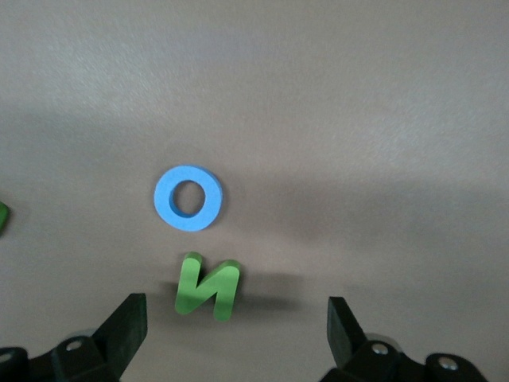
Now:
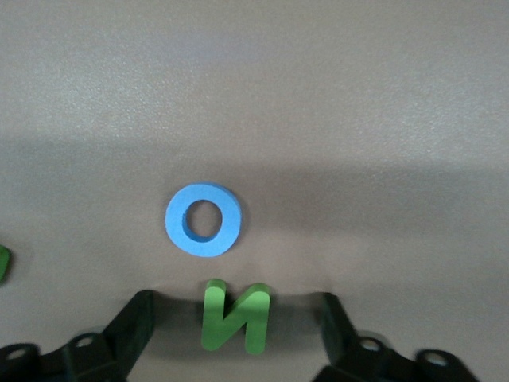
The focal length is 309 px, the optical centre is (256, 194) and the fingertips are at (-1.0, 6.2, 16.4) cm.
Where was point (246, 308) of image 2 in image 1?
[217, 280]
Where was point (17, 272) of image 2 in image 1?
[13, 228]
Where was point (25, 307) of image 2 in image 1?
[17, 261]
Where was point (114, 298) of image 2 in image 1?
[100, 261]
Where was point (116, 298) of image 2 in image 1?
[102, 261]
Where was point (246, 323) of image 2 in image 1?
[216, 293]
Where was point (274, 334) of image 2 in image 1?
[240, 306]
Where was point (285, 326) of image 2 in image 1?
[251, 300]
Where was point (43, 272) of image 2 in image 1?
[37, 230]
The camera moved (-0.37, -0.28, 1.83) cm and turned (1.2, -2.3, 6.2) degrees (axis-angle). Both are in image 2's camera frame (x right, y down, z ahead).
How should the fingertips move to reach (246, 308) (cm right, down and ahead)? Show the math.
In image 1: (217, 280)
Lens distortion: small
Without the rotation = (217, 280) rotated by (-1.2, 2.3, -6.2) degrees = (239, 290)
Disparity in y = 290 − 308 = -18 px
Pixels from centre = 290 − 194 = 96 px
Depth = (focal length × move down − pixels from centre × move ahead) ÷ disparity = (309 × (-0.28) − 96 × 1.83) ÷ (-18) = (-86.52 − 175.68) ÷ (-18) = -262.2 ÷ (-18) = 14.6 cm
Right of the camera = (x − centre x) × depth ÷ focal length = (246 − 256) × 14.6 ÷ 309 = -0.5 cm
Down from the camera = (y − centre y) × depth ÷ focal length = (308 − 194) × 14.6 ÷ 309 = 5.4 cm
From the fingertips = (right, down, depth) − fingertips = (-0.5, 5.4, 14.6) − (-1.0, 6.2, 16.4) = (0.5, -0.8, -1.8) cm
Would closing now pinch that exact spot? yes
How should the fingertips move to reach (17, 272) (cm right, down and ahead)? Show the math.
In image 1: (13, 228)
Lens distortion: small
Without the rotation = (13, 228) rotated by (-1.2, 2.3, -6.2) degrees = (37, 258)
Disparity in x = 37 − 17 = 20 px
Pixels from centre = 37 − 256 = -219 px
Depth = (focal length × move right − pixels from centre × move ahead) ÷ disparity = (309 × (-0.37) − (-219) × 1.83) ÷ 20 = (-114.33 − (-400.77)) ÷ 20 = 286.44 ÷ 20 = 14.3 cm
Right of the camera ≈ -11.2 cm
Down from the camera ≈ 3.7 cm
From the fingertips = (right, down, depth) − fingertips = (-11.2, 3.7, 14.3) − (-1.0, 6.2, 16.4) = (-10.2, -2.5, -2.1) cm
Would closing now pinch that exact spot? no
